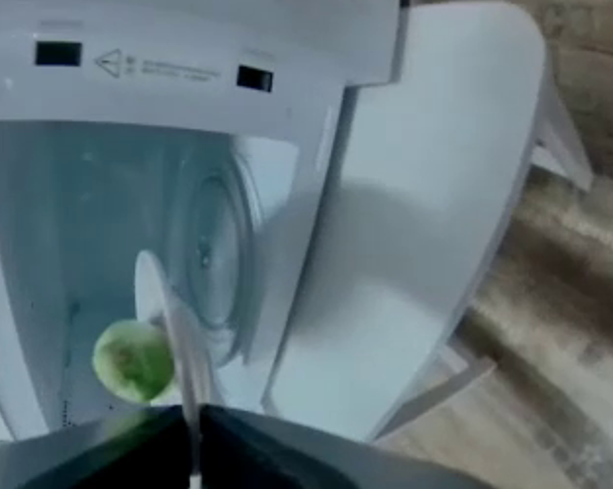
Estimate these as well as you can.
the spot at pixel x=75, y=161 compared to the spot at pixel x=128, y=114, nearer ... the spot at pixel x=128, y=114
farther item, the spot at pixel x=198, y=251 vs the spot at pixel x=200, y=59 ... the spot at pixel x=198, y=251
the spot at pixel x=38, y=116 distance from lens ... 0.091 m
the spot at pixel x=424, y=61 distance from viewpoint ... 0.165 m
